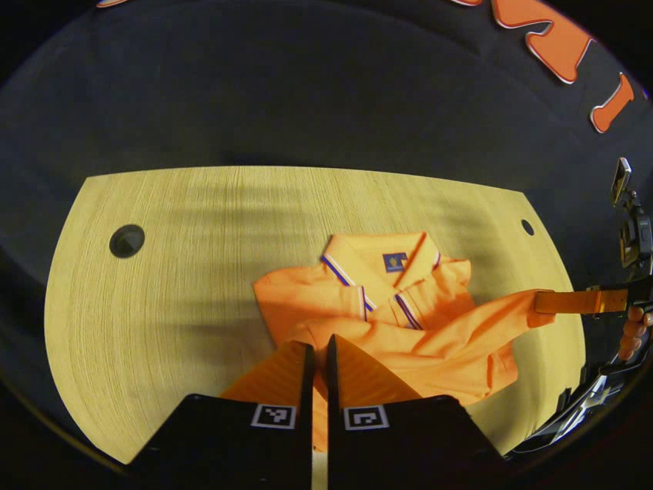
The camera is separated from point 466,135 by 14 inches.
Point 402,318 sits 11 inches from the camera.
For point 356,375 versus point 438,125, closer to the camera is point 356,375.
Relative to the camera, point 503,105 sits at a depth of 11 inches.
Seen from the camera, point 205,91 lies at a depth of 9 inches.
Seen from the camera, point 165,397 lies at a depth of 7 inches.
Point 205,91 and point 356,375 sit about 14 inches from each other.
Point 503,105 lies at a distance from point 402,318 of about 17 inches.
